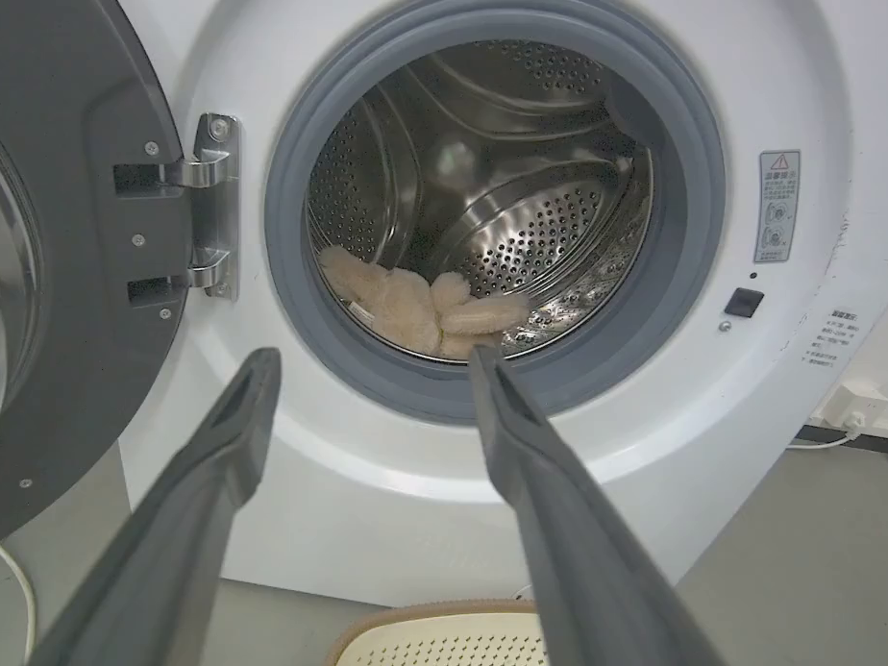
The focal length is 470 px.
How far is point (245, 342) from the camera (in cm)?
41.5
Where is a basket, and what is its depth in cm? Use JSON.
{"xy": [459, 645], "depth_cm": 47.6}
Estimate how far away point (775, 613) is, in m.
0.66
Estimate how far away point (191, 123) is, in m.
0.32
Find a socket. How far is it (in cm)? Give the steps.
Pixel: (857, 398)
Opposite edges: (840, 427), (871, 384)
Span in pixels = sqrt((871 - 840)^2 + (427 - 384)^2) = 53 px
Physical span ≈ 11.4 cm
Depth = focal length * physical span / span in pixels = 470 * 11.4 / 53 = 101.1 cm
